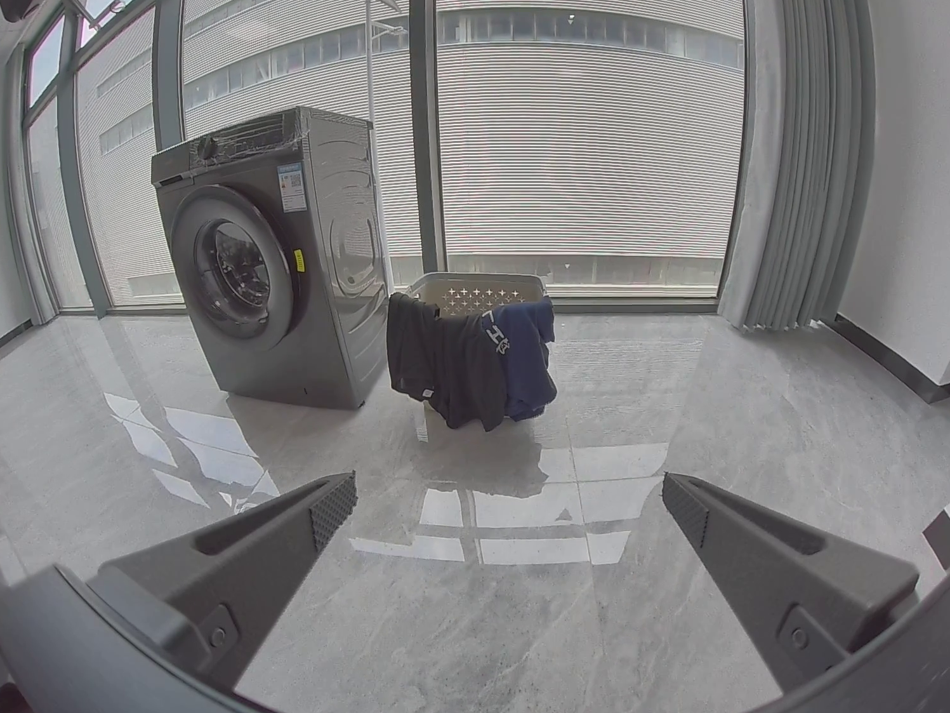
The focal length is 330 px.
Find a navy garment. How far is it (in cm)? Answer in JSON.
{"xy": [523, 327], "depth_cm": 74.3}
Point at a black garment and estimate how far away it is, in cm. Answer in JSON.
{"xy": [443, 360], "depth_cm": 79.7}
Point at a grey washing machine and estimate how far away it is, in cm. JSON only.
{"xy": [269, 205], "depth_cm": 67.0}
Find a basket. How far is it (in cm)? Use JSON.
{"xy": [459, 293], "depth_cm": 102.8}
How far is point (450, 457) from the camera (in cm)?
79.1
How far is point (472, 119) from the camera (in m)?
1.283
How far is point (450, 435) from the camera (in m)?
0.863
